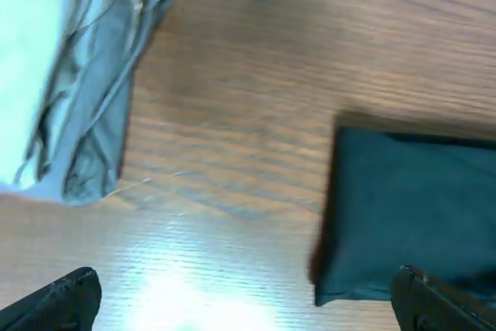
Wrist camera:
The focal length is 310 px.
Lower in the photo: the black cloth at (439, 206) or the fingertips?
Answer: the fingertips
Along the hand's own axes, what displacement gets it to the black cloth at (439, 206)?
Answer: right: 174 mm / down: 77 mm / forward: 166 mm
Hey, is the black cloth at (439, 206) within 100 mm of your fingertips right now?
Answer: no
